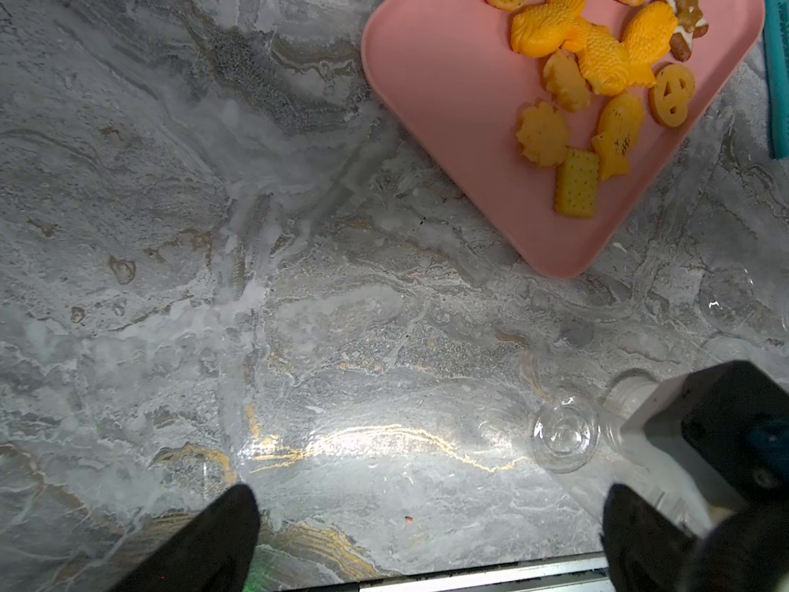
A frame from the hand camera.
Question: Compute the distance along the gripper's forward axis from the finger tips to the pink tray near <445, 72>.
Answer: Roughly 9.1 inches ahead of the tips.

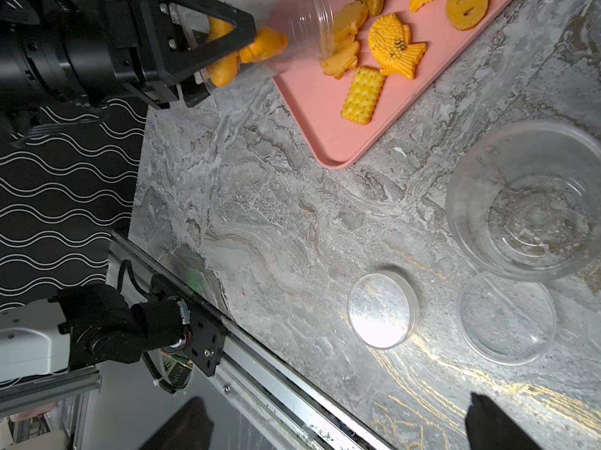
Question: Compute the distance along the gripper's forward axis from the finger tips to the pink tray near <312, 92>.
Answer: Roughly 12.3 inches ahead of the tips.

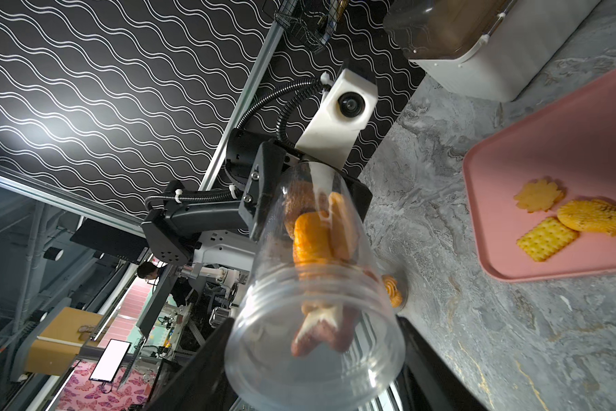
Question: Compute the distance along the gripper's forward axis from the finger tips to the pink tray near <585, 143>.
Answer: Roughly 8.5 inches ahead of the tips.

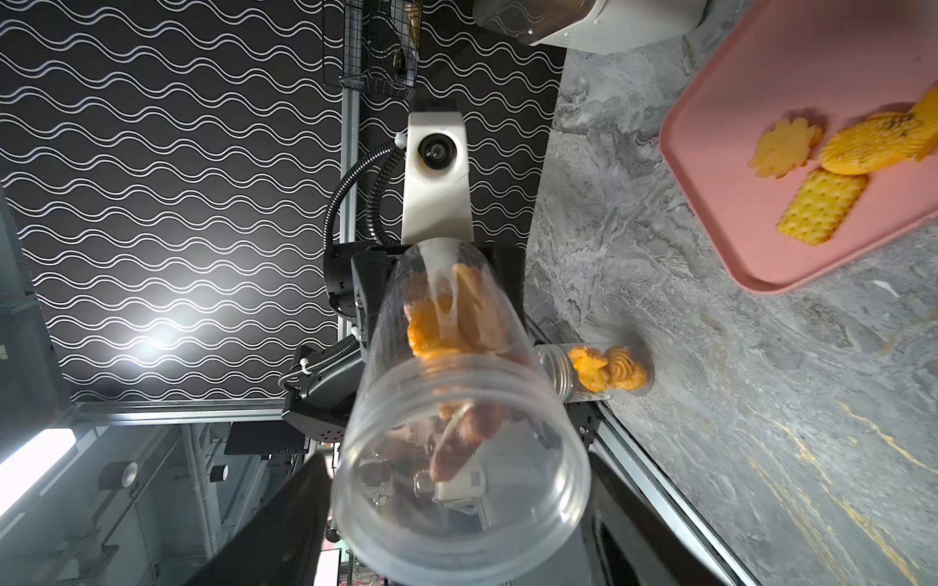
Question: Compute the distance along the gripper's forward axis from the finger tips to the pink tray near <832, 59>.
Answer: Roughly 8.9 inches ahead of the tips.

